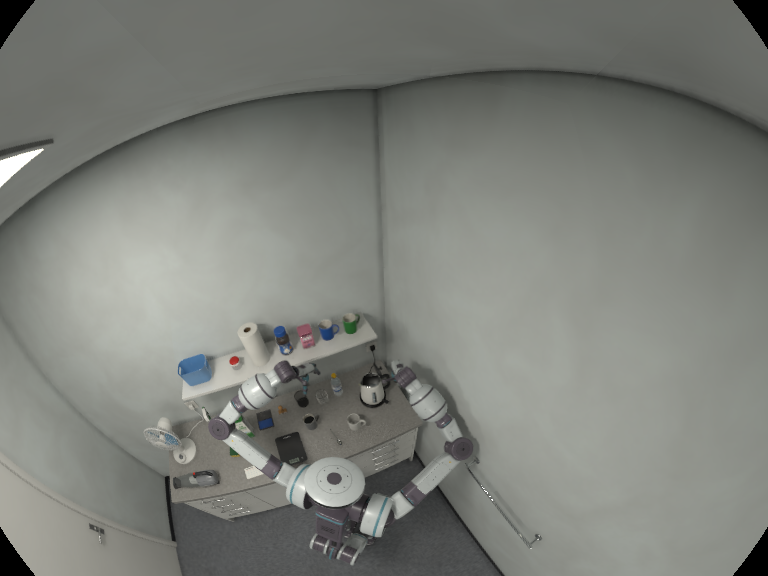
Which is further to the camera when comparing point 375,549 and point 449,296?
point 375,549

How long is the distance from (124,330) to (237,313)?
2.353 ft

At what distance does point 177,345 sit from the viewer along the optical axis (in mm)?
1217

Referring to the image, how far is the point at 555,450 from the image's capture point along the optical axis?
2.207 ft

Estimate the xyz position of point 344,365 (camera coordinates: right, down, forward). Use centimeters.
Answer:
(-28.8, 56.5, 192.1)

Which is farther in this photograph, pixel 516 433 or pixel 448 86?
pixel 516 433

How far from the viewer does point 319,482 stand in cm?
85.5

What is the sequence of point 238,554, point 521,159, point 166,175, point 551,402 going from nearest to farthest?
1. point 521,159
2. point 551,402
3. point 166,175
4. point 238,554

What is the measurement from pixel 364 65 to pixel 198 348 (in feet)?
5.15

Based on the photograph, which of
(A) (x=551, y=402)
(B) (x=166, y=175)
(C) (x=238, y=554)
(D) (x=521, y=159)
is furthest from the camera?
(C) (x=238, y=554)

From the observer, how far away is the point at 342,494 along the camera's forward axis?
32.28 inches

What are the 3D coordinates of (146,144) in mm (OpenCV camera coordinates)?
(-976, -590, 703)

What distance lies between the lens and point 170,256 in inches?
39.22

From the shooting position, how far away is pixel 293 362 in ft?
4.53

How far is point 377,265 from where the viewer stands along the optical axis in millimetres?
1590

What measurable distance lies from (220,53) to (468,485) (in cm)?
209.8

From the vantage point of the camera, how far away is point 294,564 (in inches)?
51.02

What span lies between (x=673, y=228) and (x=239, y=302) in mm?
1644

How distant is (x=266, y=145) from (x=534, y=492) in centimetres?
185.6

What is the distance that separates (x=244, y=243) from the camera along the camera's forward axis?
3.804 feet

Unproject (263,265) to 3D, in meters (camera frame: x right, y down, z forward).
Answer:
(-0.599, -0.112, 1.263)

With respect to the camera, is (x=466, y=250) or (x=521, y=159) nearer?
(x=521, y=159)

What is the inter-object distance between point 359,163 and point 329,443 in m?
1.60
